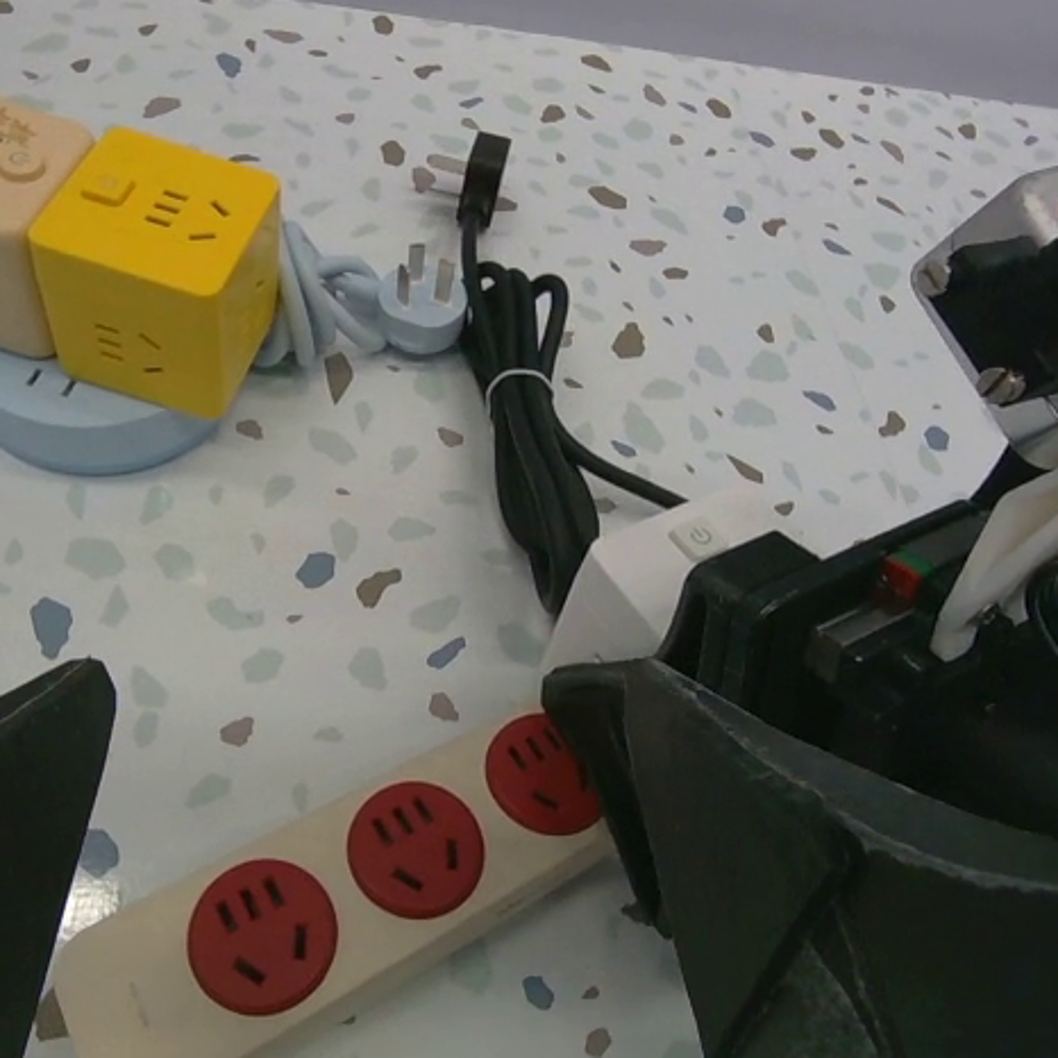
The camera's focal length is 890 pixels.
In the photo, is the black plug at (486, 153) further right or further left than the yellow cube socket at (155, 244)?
Right.
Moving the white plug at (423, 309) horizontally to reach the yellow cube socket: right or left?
Left.
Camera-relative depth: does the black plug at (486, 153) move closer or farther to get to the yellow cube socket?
Closer.
